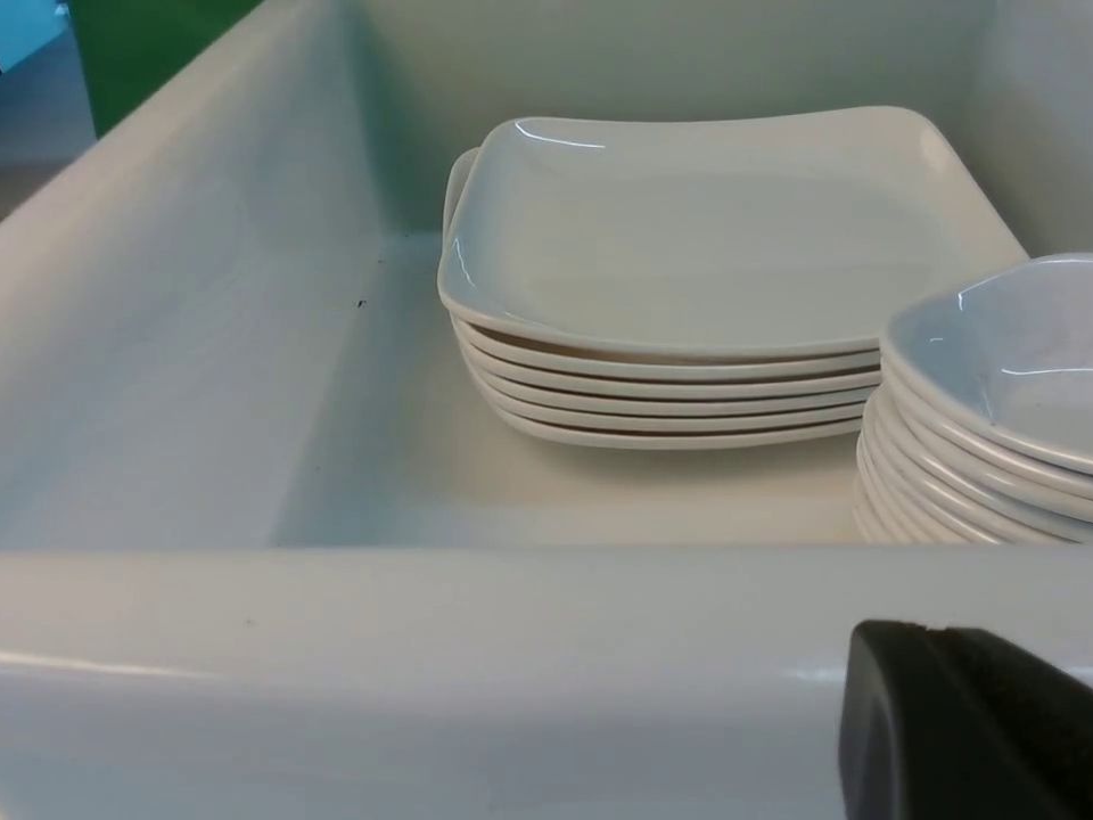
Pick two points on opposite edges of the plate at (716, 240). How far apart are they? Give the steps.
Real size ≈ 23.9 cm
Edges: (445, 245), (1006, 226)
Apparent size = √((1006 − 445)² + (245 − 226)²) = 561 px
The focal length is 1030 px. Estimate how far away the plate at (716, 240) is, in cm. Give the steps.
Depth = focal length × real size / apparent size = 1030 × 23.9 / 561 = 43.9 cm
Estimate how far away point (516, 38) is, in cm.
56.7
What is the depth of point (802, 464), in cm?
41.2
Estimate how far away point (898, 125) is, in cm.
53.0
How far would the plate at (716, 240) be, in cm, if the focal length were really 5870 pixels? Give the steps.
Depth = focal length × real size / apparent size = 5870 × 23.9 / 561 = 250.1 cm
